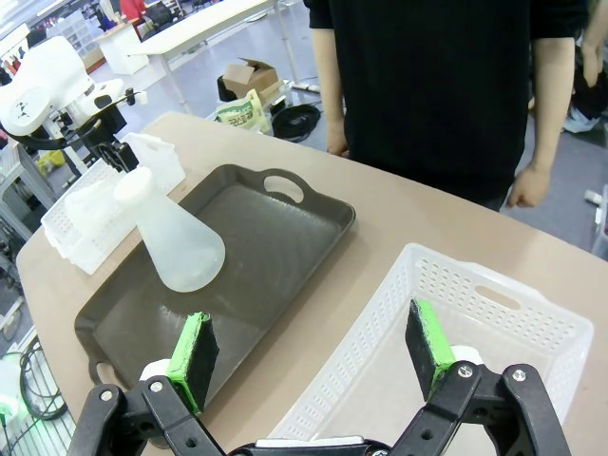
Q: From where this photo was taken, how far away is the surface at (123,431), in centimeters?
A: 8.0 cm
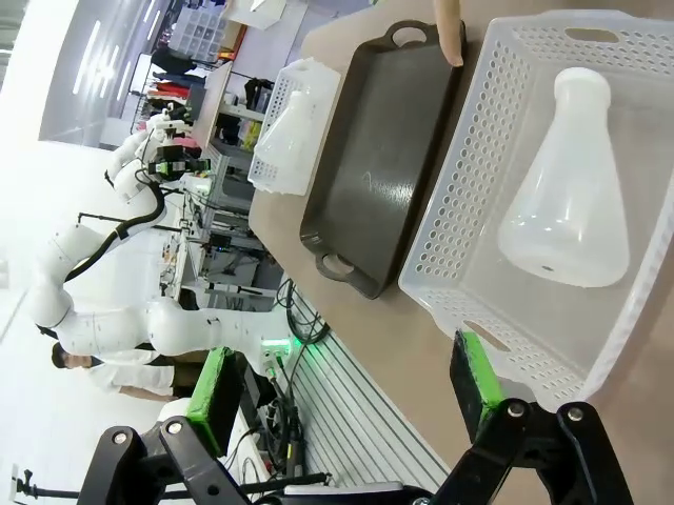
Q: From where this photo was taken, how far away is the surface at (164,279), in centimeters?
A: 270.8 cm
